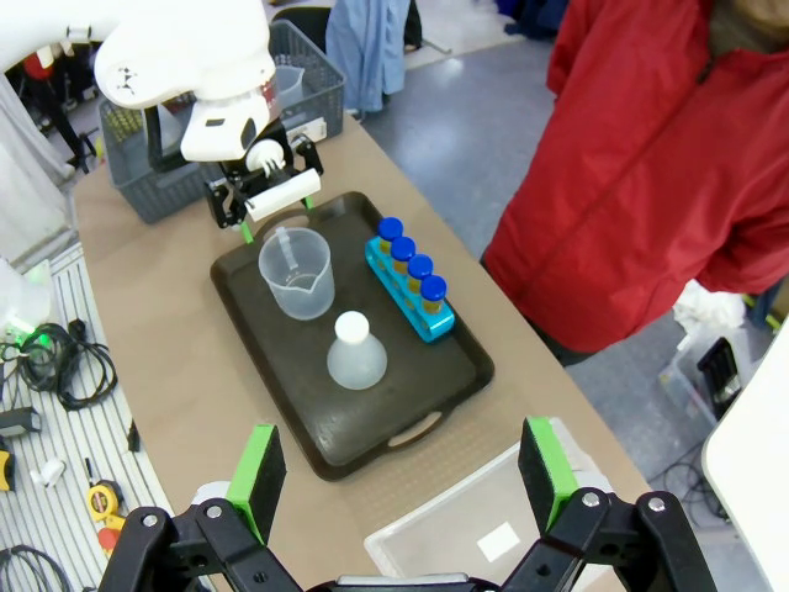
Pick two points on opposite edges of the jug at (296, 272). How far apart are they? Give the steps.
True size ≈ 12.9 cm
Opposite edges: (296, 227), (296, 318)
Apparent size = 318 - 227 = 91 px
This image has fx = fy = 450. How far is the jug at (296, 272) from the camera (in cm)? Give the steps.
Distance from the camera = focal length × true size / apparent size = 450 × 12.9 / 91 = 63.8 cm
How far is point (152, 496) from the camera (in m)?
0.661
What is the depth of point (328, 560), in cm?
51.8
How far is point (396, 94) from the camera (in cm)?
221.2
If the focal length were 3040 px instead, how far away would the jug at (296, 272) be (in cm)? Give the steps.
Distance from the camera = focal length × true size / apparent size = 3040 × 12.9 / 91 = 430.9 cm
